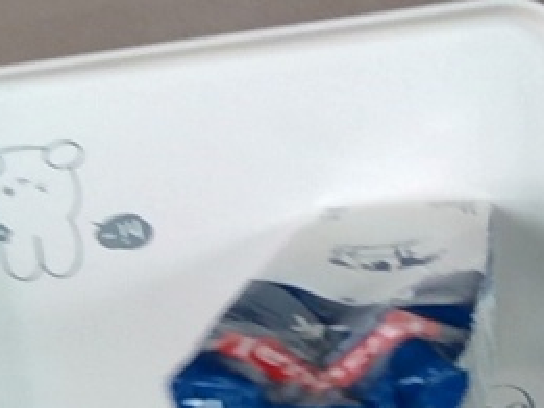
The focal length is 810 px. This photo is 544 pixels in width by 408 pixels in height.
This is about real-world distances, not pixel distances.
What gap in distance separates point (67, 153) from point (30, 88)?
3.3cm

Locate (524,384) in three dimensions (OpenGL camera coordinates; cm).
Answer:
(10.3, -7.3, -32.4)

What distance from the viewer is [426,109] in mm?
315

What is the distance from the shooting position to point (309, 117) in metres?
0.327

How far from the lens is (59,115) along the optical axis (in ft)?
1.162

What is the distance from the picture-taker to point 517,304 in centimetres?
31.9

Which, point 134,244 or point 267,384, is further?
point 134,244

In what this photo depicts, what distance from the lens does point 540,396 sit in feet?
1.058

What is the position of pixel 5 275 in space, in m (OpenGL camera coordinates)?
(-0.123, -0.033, -0.373)

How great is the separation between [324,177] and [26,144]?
0.441ft

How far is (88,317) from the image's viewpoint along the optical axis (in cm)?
36.6

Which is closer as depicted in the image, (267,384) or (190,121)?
(267,384)

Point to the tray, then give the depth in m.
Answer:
(142, 329), 0.361 m

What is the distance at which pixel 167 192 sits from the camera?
0.347 meters

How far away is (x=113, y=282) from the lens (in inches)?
14.17

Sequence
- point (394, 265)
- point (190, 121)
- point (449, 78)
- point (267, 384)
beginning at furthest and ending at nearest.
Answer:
point (190, 121) > point (449, 78) > point (394, 265) > point (267, 384)

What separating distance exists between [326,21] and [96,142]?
4.38 inches

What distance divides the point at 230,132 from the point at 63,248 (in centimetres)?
9.5
